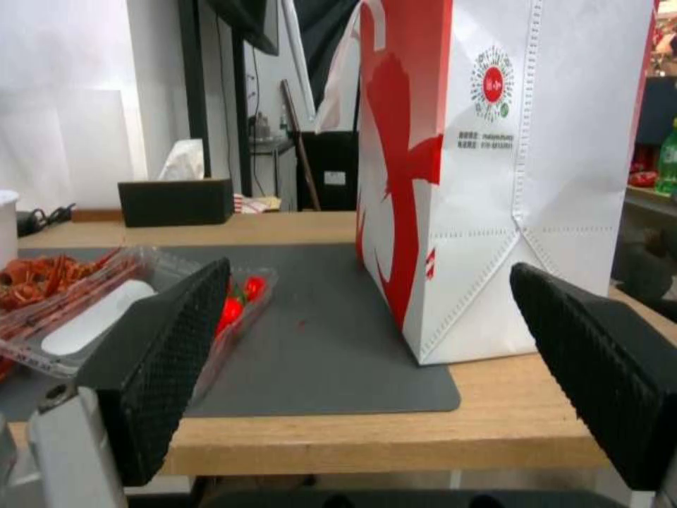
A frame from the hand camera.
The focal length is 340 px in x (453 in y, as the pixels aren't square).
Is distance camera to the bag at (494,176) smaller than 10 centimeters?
no
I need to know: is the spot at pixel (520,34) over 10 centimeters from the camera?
yes
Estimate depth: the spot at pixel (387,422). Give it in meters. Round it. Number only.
0.27
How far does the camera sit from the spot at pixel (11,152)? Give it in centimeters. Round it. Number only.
85
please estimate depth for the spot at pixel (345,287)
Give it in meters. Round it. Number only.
0.49
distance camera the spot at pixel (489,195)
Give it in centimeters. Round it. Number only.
30
